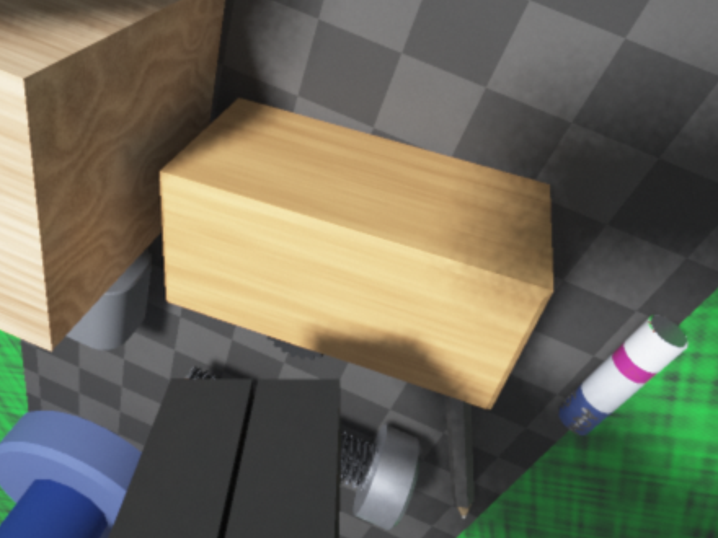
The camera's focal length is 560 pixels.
| the block at 359,248 sideways correction (inches; count right as positive) | +0.6 |
| fingertip move to the block at 2,92 (inches; count right and down and forward as positive) | [-1.4, -1.9, +0.5] |
| lateral and vertical end effector move to the bolt (inches; positive means right and down) | [+0.9, +3.5] |
| the spot at 416,25 from fingertips, gripper axes (inches; use signs: + is right and down and forward) | [+1.1, -2.0, +2.4] |
| Wrist-cam up/down from the gripper axis toward the block at 359,248 | up |
| fingertip-to-battery distance (inches) | 4.1 |
